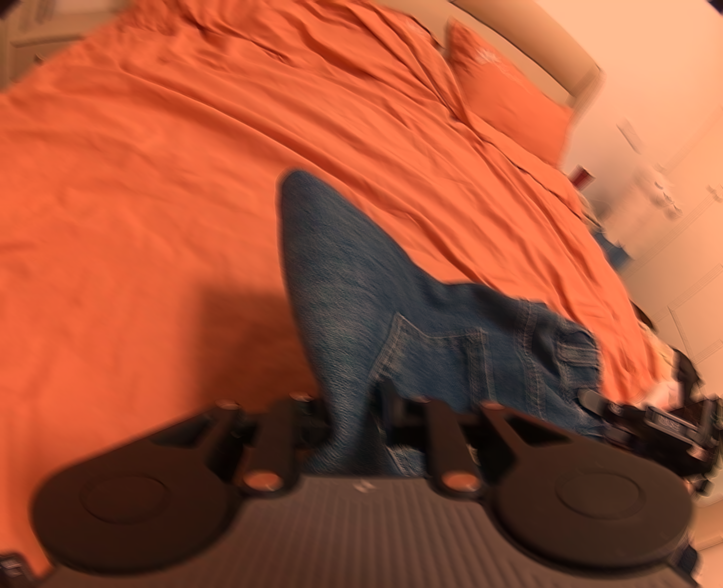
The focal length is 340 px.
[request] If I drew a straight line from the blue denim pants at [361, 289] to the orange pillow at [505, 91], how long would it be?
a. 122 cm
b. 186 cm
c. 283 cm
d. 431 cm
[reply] a
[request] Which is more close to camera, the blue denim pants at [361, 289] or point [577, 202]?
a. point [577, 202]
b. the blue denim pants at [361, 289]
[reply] b
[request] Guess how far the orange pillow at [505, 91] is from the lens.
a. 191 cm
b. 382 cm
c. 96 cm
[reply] c
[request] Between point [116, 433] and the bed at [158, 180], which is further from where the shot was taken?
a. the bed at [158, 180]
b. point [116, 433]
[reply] a
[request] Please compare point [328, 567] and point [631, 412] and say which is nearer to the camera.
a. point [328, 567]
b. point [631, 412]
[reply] a
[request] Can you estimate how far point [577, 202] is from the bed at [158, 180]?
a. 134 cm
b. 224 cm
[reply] a
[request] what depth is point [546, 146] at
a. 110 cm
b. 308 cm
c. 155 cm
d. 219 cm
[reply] a
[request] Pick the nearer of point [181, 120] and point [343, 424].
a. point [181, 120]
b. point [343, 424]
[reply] b
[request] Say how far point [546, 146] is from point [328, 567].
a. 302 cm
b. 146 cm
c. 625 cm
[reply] b
